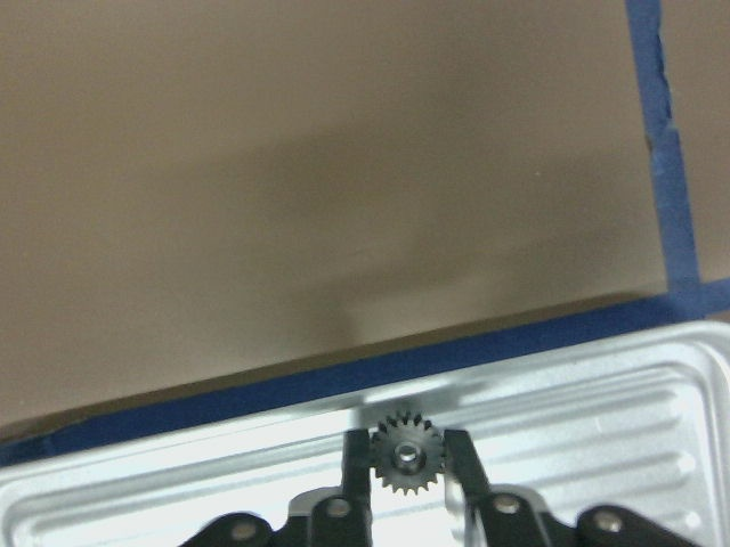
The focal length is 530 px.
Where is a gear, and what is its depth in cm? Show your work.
Position in the image: (406, 443)
Endpoints: (403, 414), (414, 491)
Size in the image = √((414 - 403)² + (491 - 414)²) = 78 px
Actual size ≈ 2.0 cm
Depth = focal length · actual size / size in the image = 530 · 2.0 / 78 = 13.6 cm
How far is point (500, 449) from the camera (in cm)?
16.5
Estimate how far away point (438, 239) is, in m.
0.159
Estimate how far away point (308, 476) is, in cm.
16.6
